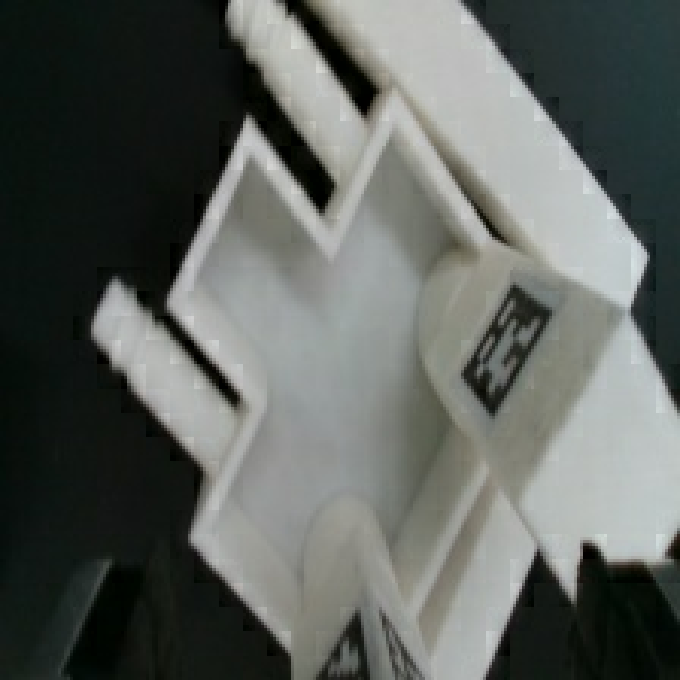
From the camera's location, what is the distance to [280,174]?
142 mm

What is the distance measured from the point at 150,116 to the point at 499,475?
0.127 meters

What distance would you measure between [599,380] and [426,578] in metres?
0.085

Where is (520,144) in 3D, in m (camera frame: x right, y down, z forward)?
(0.055, -0.033, 0.150)

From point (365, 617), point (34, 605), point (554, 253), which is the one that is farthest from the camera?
point (34, 605)

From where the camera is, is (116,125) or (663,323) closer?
(116,125)

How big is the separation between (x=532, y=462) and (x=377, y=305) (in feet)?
0.282

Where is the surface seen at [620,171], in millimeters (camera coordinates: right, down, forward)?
(106, -35, 185)

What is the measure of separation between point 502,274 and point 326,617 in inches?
3.13

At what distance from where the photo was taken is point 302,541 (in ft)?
0.609

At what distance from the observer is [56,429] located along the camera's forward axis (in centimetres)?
16.9

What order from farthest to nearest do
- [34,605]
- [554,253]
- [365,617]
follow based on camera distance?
[34,605] → [554,253] → [365,617]

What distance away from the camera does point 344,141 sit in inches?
5.94

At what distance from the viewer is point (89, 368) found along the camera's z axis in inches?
6.62

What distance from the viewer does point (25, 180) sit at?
0.158 meters

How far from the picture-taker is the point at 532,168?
151 mm

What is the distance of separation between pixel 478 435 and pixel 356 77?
0.085m

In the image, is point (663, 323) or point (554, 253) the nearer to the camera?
point (554, 253)

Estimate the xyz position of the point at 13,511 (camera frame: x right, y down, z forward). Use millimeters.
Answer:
(-118, 35, 171)

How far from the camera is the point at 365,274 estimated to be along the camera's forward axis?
17.6cm

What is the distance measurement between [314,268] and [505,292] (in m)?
0.069

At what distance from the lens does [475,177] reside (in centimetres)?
15.1
